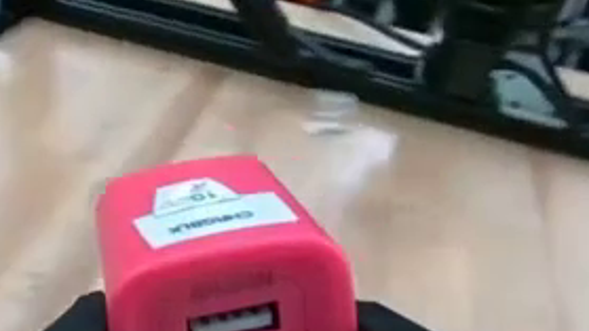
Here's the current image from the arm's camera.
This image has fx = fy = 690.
Query: Could you estimate how far the spot at pixel (121, 7) is from the camera?
[1] 59 cm [2] 27 cm
Result: 1
Query: So how far away from us is the red block @ (224, 306) in this picture?
[1] 14 cm [2] 9 cm
Result: 2
Query: distance camera the spot at pixel (564, 254)
[1] 26 cm [2] 44 cm
Result: 2
Query: Give the depth of the spot at pixel (96, 329) relative to the camera.
[1] 9 cm [2] 4 cm [3] 2 cm
Result: 1
Query: What depth does the camera see the spot at pixel (254, 62) at?
[1] 28 cm [2] 56 cm
Result: 2
Query: What's the depth to the spot at pixel (564, 131)?
[1] 37 cm [2] 55 cm
Result: 2
Query: For the spot at pixel (478, 133) and the spot at pixel (68, 144), which is farther from the camera?
[1] the spot at pixel (68, 144) [2] the spot at pixel (478, 133)
Result: 2
